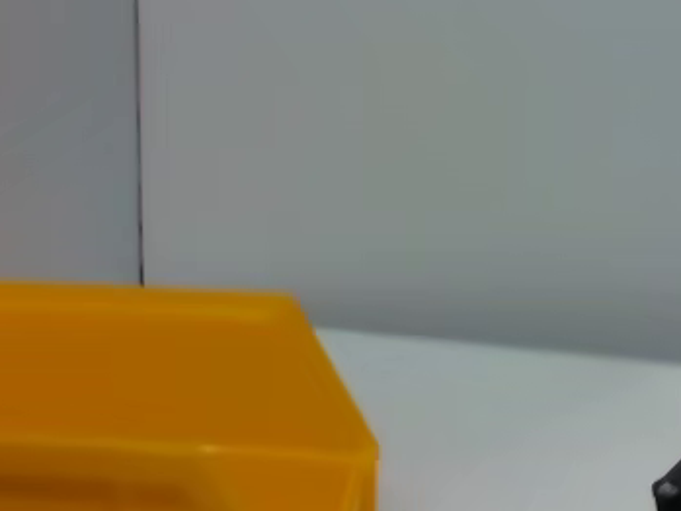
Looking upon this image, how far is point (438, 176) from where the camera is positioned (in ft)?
2.607

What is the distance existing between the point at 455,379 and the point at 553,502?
0.158 metres

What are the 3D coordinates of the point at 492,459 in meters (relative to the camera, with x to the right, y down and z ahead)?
(0.076, 0.101, 0.598)

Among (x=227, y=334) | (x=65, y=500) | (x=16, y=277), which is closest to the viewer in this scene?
(x=65, y=500)

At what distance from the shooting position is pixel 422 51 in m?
0.774

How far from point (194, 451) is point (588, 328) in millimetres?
530

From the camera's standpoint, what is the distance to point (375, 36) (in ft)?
2.545

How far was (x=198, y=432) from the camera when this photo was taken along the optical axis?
18.21 inches

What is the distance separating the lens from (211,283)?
0.837 meters

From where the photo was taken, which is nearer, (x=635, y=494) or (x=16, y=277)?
(x=635, y=494)

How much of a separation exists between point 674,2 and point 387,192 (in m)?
0.222

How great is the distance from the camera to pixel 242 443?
46.2cm

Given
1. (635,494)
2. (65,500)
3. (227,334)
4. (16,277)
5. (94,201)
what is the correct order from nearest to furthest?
(65,500)
(227,334)
(635,494)
(16,277)
(94,201)

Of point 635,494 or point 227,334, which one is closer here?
point 227,334

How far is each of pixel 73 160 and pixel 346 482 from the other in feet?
1.173

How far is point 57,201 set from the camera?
71.3 cm

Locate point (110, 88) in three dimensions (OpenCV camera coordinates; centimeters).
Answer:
(-14.9, -10.8, 76.6)

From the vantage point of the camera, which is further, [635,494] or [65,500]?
[635,494]

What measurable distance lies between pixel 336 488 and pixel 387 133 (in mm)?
386

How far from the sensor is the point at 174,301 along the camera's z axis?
0.452m

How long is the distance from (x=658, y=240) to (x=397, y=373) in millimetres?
207

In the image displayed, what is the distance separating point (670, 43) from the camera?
29.62 inches

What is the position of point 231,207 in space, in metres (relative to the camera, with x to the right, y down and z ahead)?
(-0.076, -0.033, 0.822)
